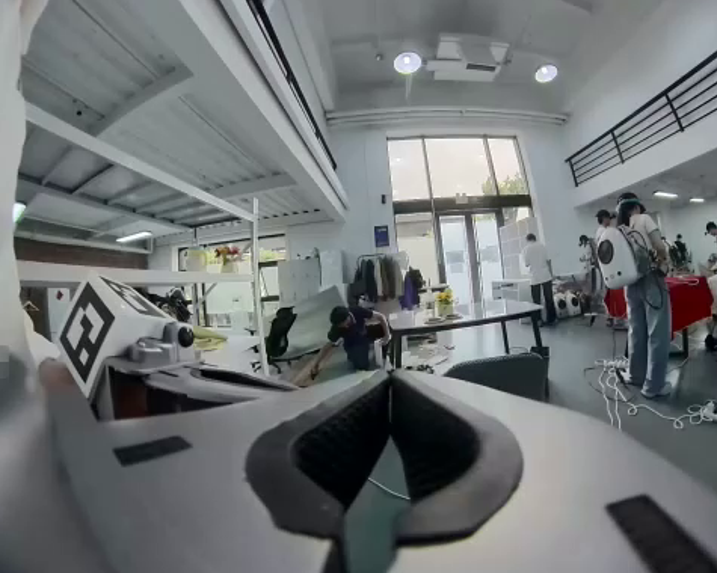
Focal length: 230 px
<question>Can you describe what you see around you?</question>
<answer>I'm in a bright, high-ceilinged indoor space with tall windows, a glass door and a railed upper level. Several people are standing around on the right, and one person is bending down near a table in the middle. There is also a rack of hanging clothes near the back, and a red-covered table on the right.</answer>
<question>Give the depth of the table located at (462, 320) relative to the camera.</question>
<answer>About 4.7 ft.</answer>
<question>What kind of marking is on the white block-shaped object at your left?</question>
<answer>It has a bold black-and-white square marker pattern, like a fiducial tag.</answer>
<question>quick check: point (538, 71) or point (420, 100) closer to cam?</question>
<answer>Point (538, 71).</answer>
